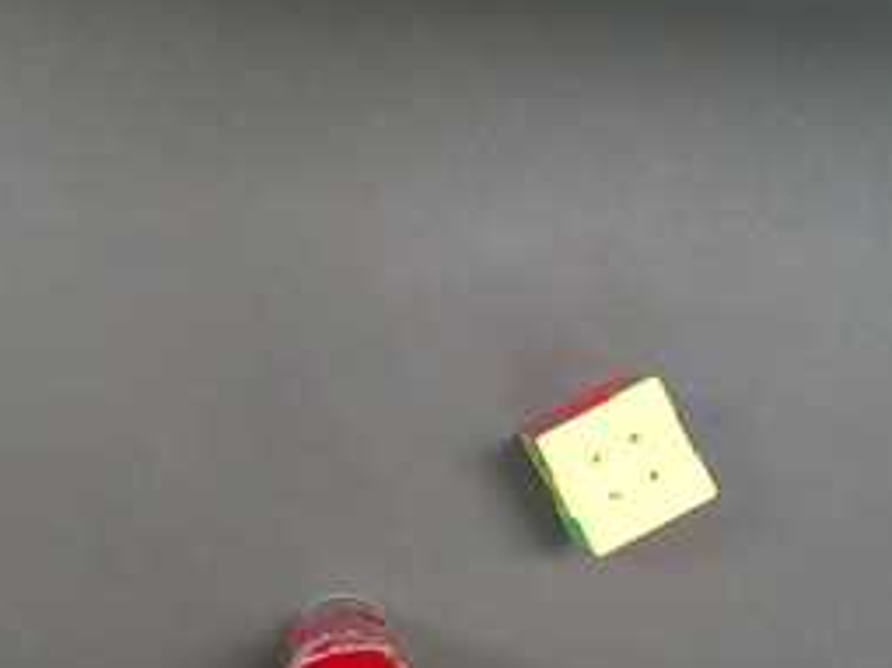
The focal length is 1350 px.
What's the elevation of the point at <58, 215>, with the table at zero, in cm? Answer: 0.0 centimeters
